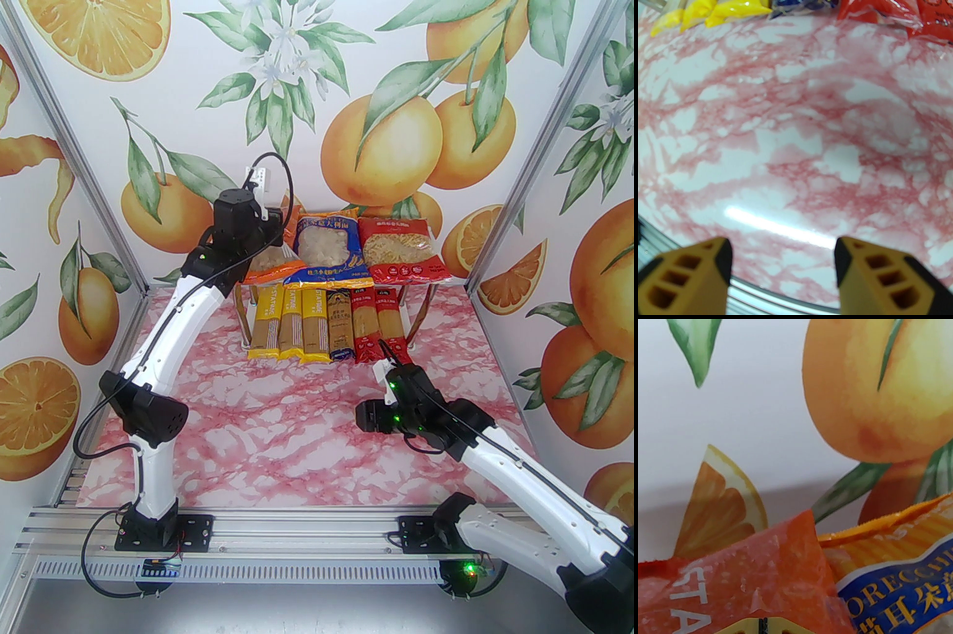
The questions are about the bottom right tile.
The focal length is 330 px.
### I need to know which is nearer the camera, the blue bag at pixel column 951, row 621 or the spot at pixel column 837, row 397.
blue bag at pixel column 951, row 621

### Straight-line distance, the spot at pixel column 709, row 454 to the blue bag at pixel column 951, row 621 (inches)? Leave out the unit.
10.7

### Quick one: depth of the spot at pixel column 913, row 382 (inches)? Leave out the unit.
14.4

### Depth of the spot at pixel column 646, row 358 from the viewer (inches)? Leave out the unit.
9.9

